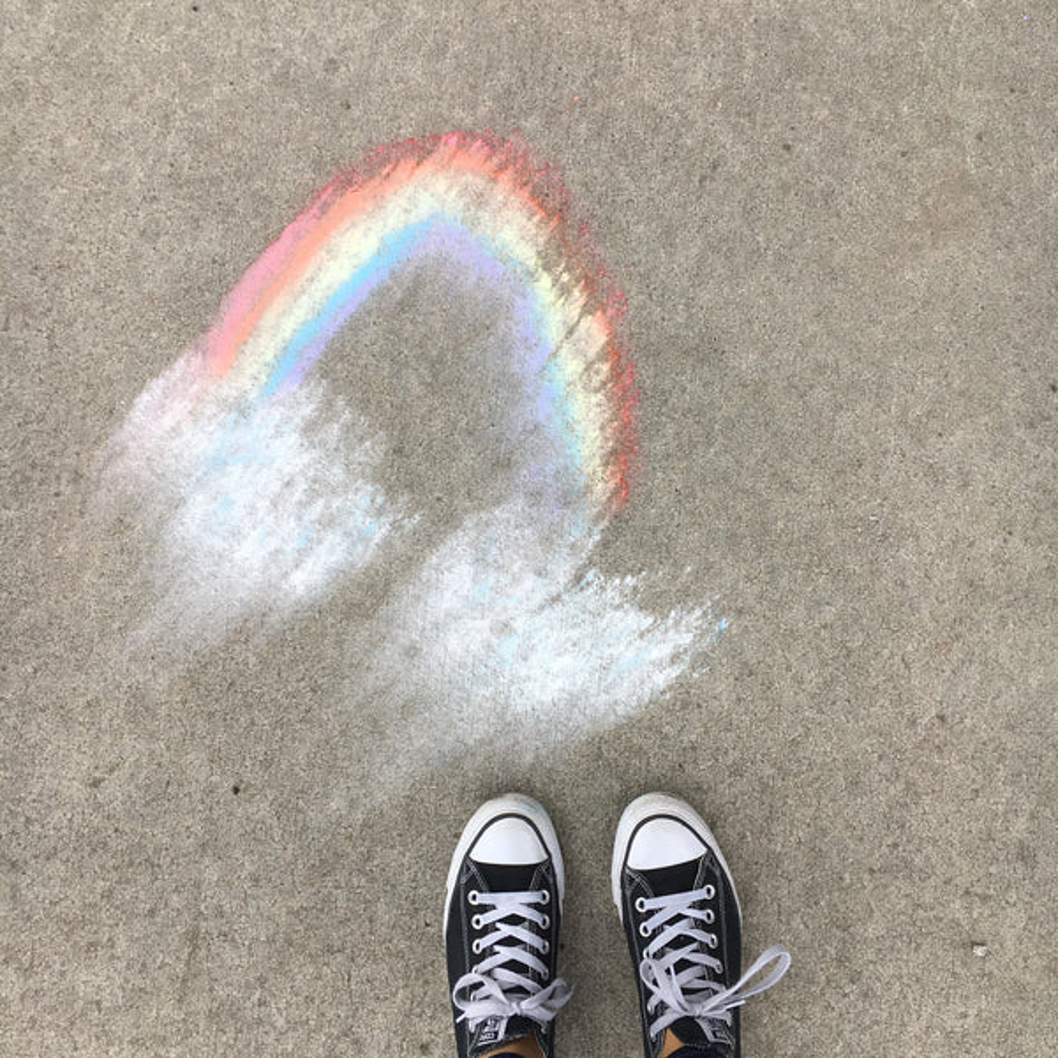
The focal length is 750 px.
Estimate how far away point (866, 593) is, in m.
0.658
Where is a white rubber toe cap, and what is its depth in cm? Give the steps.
Pixel: (663, 845)
Opposite edges: (628, 852), (700, 840)
Size in pixels = sqrt((700 - 628)^2 + (852 - 840)^2) = 73 px
Real size: about 6.3 cm
Depth = focal length * real size / size in pixels = 750 * 6.3 / 73 = 64.7 cm
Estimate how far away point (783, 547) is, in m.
0.659
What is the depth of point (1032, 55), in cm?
67.8
